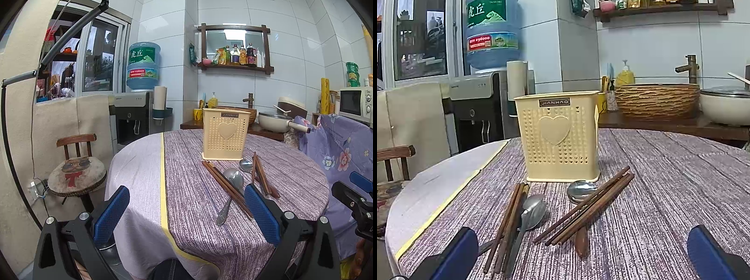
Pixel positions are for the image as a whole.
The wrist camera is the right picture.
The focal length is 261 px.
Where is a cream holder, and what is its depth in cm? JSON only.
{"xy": [558, 134], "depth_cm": 43.8}
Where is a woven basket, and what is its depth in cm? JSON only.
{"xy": [657, 100], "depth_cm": 95.4}
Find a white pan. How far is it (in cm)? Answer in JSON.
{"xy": [736, 105], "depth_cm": 77.1}
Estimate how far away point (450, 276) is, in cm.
8.1
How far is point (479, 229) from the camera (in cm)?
31.6
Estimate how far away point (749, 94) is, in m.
0.771
